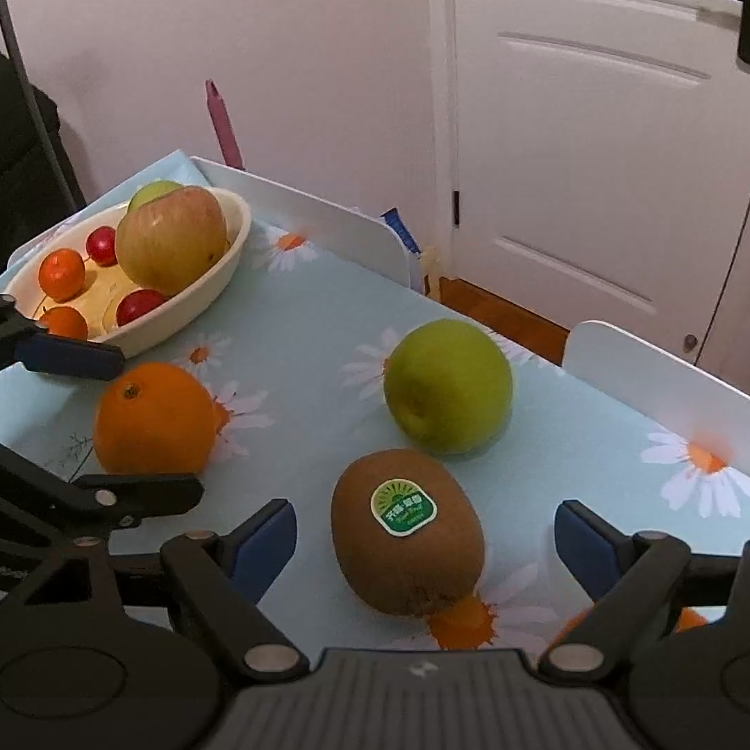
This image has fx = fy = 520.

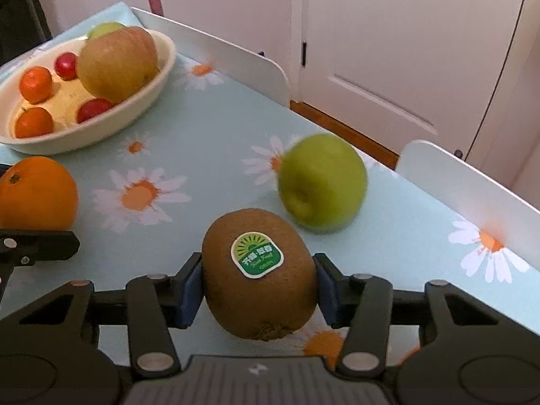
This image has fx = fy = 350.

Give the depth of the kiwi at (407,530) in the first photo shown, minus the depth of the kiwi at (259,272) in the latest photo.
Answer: 1.5 inches
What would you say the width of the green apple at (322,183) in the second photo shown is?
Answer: 2.0 inches
